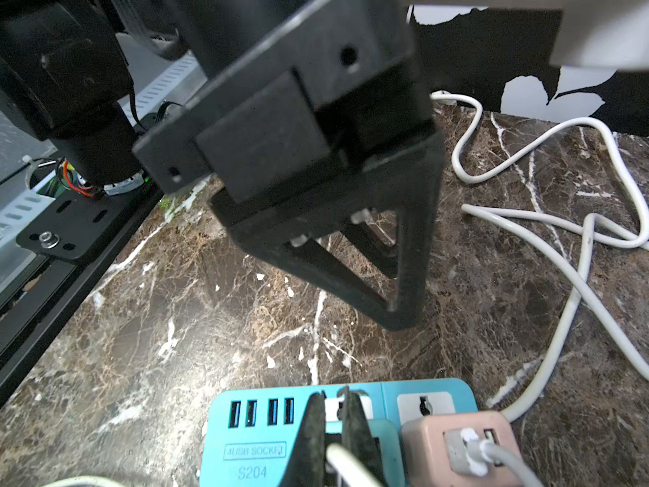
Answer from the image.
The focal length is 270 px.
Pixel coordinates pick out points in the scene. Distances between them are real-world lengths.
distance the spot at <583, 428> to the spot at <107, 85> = 0.42 m
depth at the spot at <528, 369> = 0.20 m
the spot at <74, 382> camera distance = 0.19 m
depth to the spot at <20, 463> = 0.16 m
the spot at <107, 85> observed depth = 0.22 m
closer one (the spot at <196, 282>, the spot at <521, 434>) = the spot at <521, 434>
